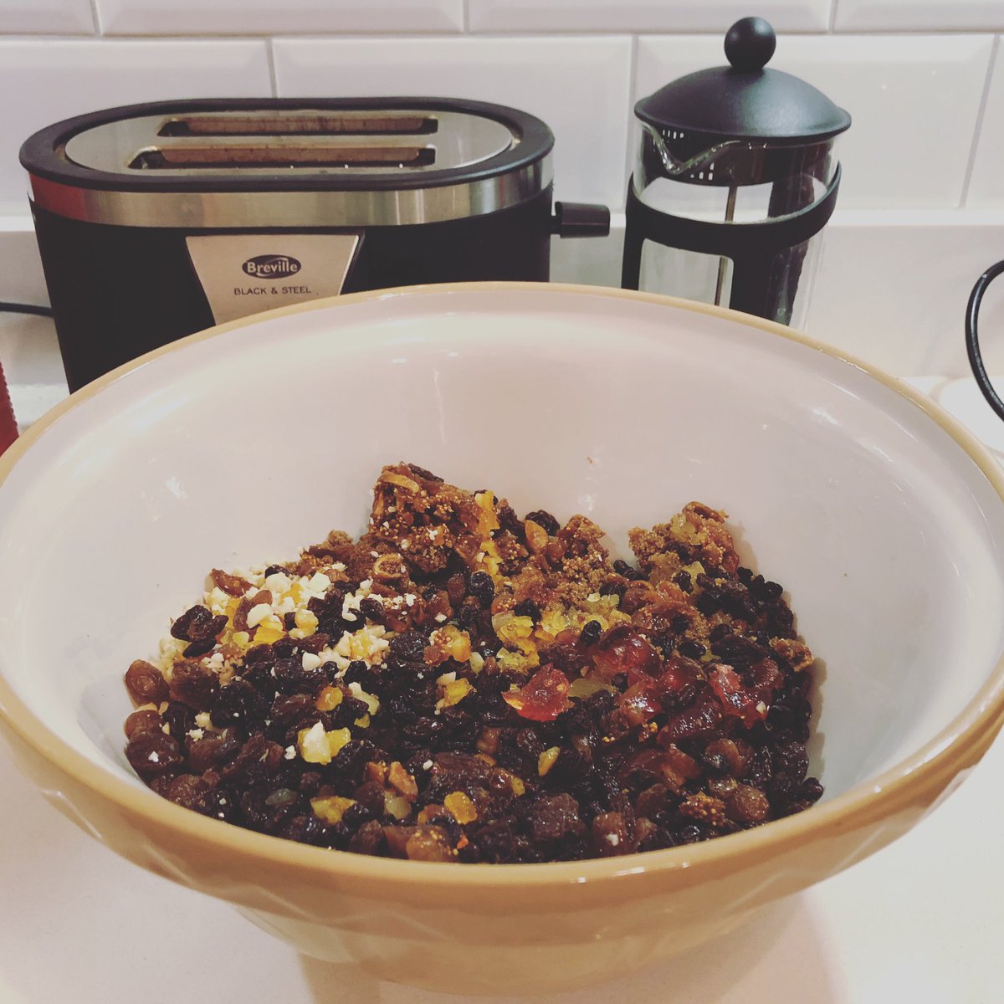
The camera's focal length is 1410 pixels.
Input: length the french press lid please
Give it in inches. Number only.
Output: 4.2
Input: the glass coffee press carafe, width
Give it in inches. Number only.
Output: 4.3
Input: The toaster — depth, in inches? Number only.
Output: 28.0
